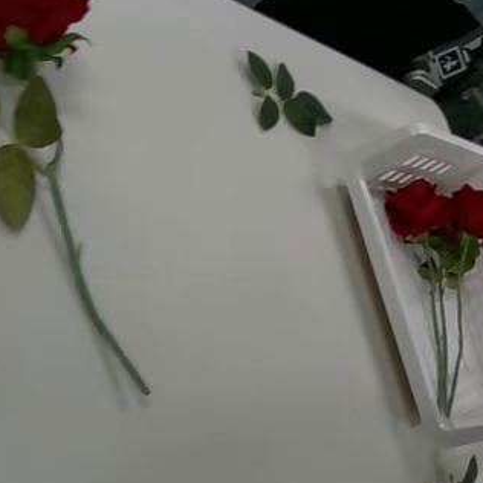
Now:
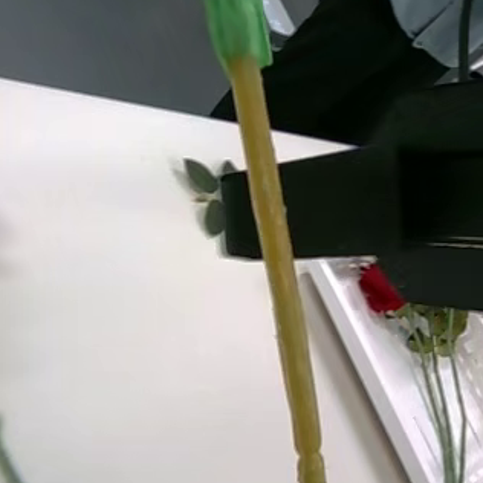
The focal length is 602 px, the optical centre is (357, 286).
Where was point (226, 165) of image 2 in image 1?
[281, 67]
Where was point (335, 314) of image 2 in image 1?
[365, 226]
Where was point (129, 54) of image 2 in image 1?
out of view
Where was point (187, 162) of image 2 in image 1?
[249, 54]
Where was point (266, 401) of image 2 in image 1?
[298, 291]
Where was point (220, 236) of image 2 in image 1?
[272, 132]
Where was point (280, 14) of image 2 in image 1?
out of view
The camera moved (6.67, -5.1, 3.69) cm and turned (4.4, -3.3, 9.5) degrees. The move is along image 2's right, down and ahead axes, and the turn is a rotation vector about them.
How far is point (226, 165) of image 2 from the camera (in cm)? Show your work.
In image 1: (281, 67)
Lens distortion: small
With the camera's turn undone = (281, 67) rotated by (-4.4, 3.3, -9.5) degrees = (287, 131)
Parallax in x = 287 − 226 = 61 px
Pixels from centre = 287 − 357 = -70 px
Depth = (focal length × move right − pixels from centre × move ahead) / parallax = (602 × 6.67 − (-70) × 3.69) / 61 = (4015.34 − (-258.3)) / 61 = 4273.64 / 61 = 70.1 cm
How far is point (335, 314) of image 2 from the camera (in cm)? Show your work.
In image 1: (365, 226)
Lens distortion: small
With the camera's turn undone = (365, 226) rotated by (-4.4, 3.3, -9.5) degrees = (393, 269)
Parallax in x = 393 − 335 = 58 px
Pixels from centre = 393 − 357 = 36 px
Depth = (focal length × move right − pixels from centre × move ahead) / parallax = (602 × 6.67 − 36 × 3.69) / 58 = (4015.34 − 132.84) / 58 = 3882.5 / 58 = 66.9 cm
